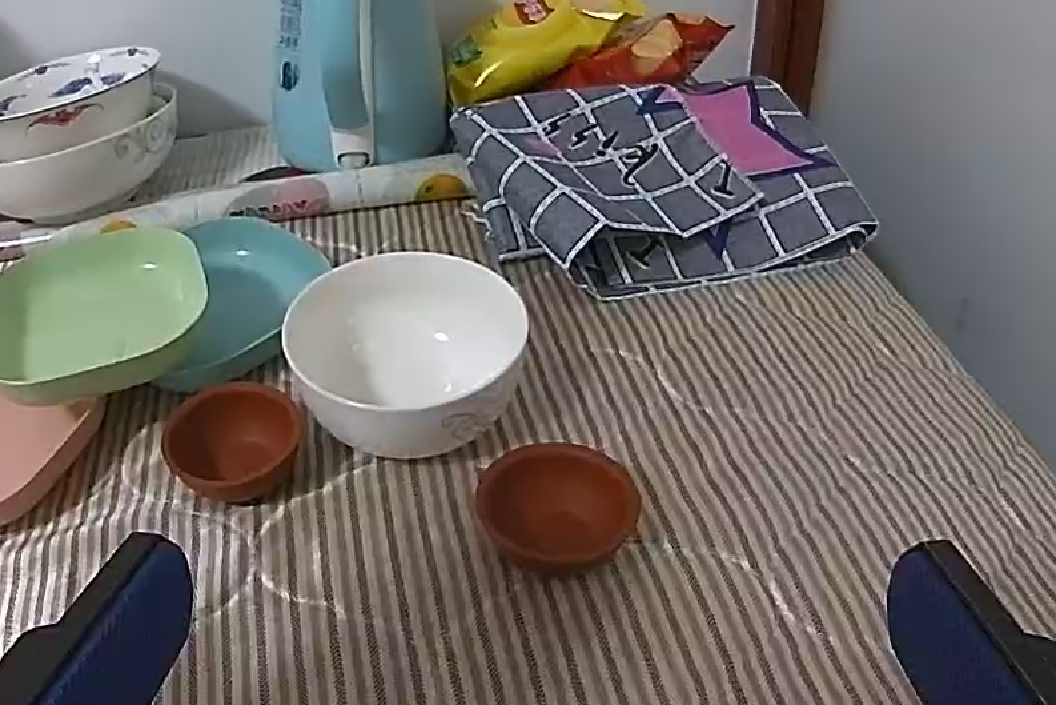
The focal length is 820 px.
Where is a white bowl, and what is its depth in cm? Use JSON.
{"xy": [402, 352], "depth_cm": 44.1}
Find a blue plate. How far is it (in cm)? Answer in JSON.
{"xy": [255, 268], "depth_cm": 52.2}
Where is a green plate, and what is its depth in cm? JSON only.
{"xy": [92, 316], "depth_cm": 43.8}
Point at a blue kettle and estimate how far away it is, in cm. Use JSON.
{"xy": [358, 57], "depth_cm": 53.0}
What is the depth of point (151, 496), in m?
0.376
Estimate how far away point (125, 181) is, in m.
0.565
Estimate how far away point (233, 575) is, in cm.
34.1
